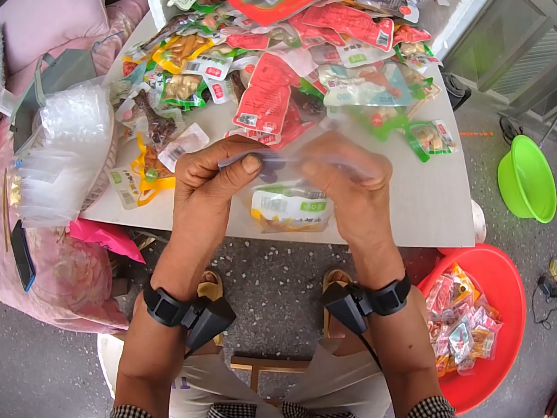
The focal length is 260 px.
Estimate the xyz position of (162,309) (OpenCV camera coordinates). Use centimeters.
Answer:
(-11.8, 10.0, 22.6)

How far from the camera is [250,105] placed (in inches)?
14.56

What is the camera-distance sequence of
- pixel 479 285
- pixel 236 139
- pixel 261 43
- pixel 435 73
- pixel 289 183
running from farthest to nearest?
pixel 479 285
pixel 435 73
pixel 261 43
pixel 289 183
pixel 236 139

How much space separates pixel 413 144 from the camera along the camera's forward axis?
0.408m

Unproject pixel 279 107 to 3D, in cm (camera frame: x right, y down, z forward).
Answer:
(0.0, -15.2, 36.5)

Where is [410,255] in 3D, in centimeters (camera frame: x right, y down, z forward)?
(47.9, 17.4, 84.4)

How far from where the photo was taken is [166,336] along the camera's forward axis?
0.765 feet

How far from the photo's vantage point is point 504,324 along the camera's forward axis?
69.4 centimetres

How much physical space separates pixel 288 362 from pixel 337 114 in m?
0.742

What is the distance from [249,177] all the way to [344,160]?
0.265 ft

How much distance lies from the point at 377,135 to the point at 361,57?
131 mm

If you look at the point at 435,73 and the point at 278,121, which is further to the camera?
the point at 435,73

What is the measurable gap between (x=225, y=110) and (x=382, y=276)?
341 mm

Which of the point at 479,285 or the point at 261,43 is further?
the point at 479,285

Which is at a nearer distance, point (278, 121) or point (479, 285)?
point (278, 121)

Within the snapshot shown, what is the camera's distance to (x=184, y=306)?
24.2cm

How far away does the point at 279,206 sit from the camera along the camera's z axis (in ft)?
0.827

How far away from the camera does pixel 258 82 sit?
0.369 meters

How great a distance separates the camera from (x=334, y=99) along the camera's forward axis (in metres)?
0.345

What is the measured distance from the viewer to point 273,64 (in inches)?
14.55

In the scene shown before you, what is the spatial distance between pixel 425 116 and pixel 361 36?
23.1cm

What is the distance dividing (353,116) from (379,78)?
8.5 centimetres

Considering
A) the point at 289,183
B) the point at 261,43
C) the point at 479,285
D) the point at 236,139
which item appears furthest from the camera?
the point at 479,285
